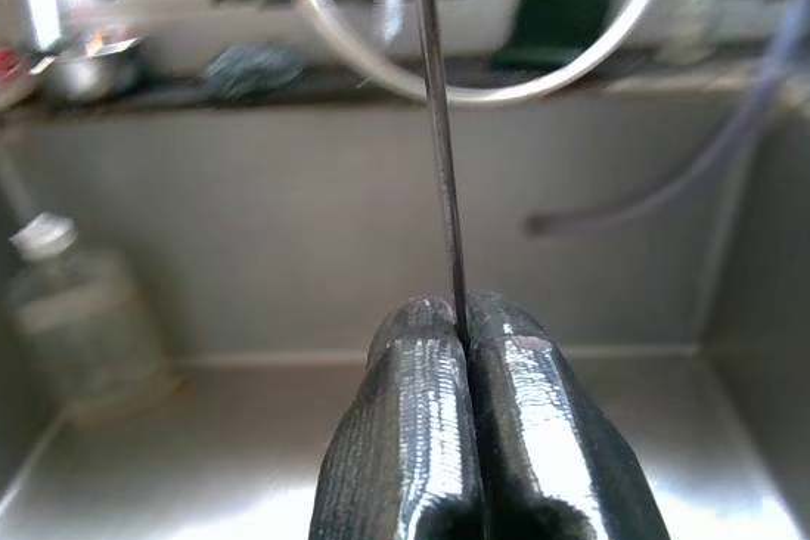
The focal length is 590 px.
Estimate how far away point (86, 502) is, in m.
0.405
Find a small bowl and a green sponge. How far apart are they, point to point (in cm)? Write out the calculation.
Small bowl: pixel (78, 77), depth ~ 38.9 cm
Green sponge: pixel (561, 15), depth ~ 39.0 cm
Gap across the image ~ 32.5 cm
Depth gap = 39.0 - 38.9 = 0.1 cm
Distance = sqrt(gap across the image**2 + depth gap**2) = sqrt(32.5**2 + 0.1**2) = 32.5 cm
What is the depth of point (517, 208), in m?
0.420
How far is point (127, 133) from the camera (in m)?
0.406
